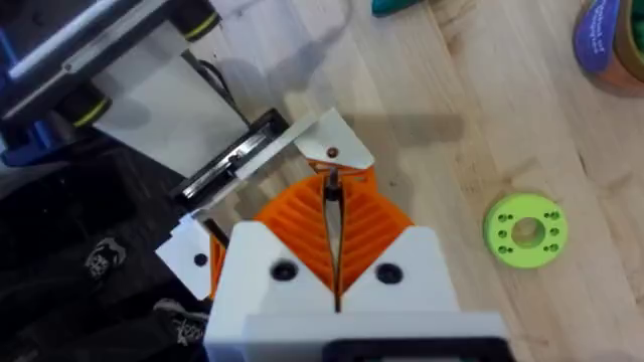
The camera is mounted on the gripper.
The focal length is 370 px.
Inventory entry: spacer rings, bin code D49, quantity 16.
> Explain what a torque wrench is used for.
A torque wrench is used to tighten a bolt or nut to a specific torque.
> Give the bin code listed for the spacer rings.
Bin code D49.
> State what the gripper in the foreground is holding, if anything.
Nothing that can be seen.
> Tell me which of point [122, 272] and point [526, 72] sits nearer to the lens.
point [526, 72]
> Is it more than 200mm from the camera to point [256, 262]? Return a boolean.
False
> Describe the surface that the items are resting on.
The items are resting on a light wooden surface.
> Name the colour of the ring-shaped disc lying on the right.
The ring-shaped disc is lime green.
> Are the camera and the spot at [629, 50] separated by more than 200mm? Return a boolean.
True
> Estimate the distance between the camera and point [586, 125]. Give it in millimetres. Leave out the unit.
415
